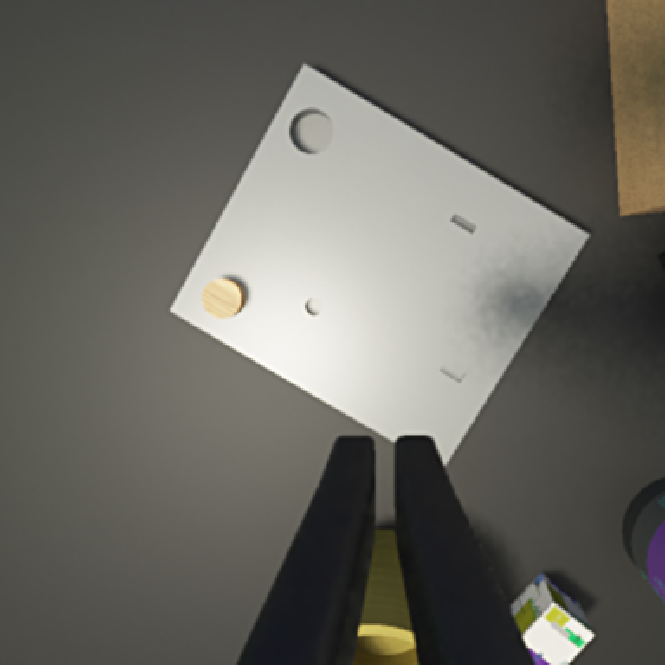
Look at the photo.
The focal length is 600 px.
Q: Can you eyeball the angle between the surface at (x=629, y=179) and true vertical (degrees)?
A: 0
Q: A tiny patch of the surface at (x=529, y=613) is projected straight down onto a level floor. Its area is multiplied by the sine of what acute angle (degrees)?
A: 0
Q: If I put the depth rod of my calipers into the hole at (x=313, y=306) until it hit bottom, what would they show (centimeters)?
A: 0.7
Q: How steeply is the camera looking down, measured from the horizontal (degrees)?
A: 81
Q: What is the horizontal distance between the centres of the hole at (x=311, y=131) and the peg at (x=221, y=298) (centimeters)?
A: 9.7
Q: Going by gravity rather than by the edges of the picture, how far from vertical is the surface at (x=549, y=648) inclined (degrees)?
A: 90
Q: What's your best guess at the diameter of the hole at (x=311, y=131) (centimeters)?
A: 2.3
